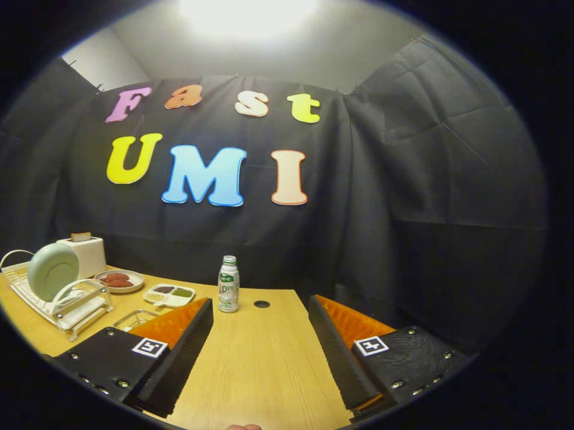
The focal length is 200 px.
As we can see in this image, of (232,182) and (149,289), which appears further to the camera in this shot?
(232,182)

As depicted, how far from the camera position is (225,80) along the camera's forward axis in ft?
2.955

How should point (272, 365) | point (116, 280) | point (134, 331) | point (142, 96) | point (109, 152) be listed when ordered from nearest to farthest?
point (134, 331) < point (272, 365) < point (116, 280) < point (109, 152) < point (142, 96)

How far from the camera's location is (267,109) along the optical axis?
3.049ft

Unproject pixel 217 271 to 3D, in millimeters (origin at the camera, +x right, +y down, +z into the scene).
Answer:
(-290, 274, 757)

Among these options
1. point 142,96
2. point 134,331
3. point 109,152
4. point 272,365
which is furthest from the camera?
point 142,96

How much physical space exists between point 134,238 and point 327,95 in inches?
57.75

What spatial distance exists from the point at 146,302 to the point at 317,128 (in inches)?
46.88

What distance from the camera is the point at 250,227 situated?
0.820 meters

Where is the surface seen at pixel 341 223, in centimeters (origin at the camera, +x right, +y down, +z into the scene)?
(25.9, 4.5, 90.9)

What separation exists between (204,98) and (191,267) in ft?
3.385

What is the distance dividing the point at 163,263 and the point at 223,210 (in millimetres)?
381

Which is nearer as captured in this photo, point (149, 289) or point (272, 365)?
point (272, 365)

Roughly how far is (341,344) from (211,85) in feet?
4.458

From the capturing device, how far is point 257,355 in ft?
0.950

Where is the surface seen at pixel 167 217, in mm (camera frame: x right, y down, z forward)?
(-511, 6, 729)

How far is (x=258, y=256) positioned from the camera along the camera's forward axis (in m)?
0.813

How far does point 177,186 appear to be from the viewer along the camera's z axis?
0.755 metres

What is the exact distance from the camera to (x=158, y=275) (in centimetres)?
68.2

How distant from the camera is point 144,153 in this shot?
0.730m

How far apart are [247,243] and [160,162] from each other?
1.975 ft

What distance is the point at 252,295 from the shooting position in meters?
0.668

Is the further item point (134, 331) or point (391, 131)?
point (391, 131)
